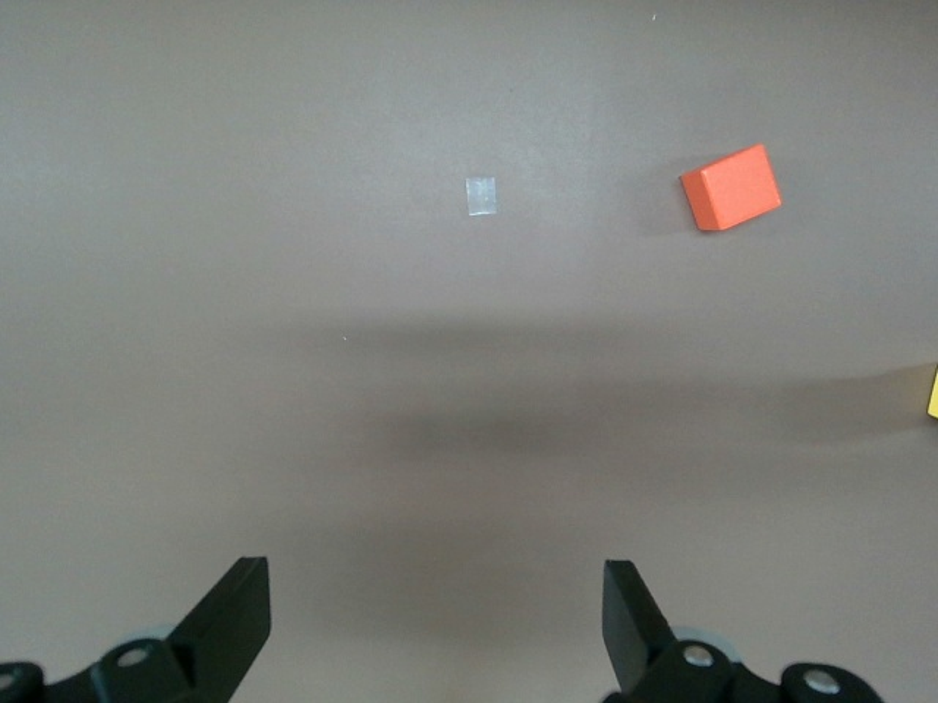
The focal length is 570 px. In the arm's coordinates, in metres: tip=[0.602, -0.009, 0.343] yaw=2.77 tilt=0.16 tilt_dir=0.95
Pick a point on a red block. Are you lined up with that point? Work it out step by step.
Red block: at (735, 189)
Where the gripper would land: (477, 333)
Error right in the picture ~ 0.204 m
Error up in the picture ~ 0.118 m
Picture right, in the arm's axes = (cos(yaw), sin(yaw)) = (cos(2.77), sin(2.77)) = (-0.932, 0.363)
Picture up, in the arm's axes = (-sin(yaw), cos(yaw)) = (-0.363, -0.932)
Move = error right * picture right + error up * picture up = 0.204 * (-0.932, 0.363) + 0.118 * (-0.363, -0.932) = (-0.233, -0.036) m
New position = tip + move = (0.602, -0.009) + (-0.233, -0.036) = (0.369, -0.045) m
Length of the move = sqrt((-0.233)**2 + (-0.036)**2) = 0.236 m
Lined up (within 0.02 m)? 0.236 >= 0.02, so no
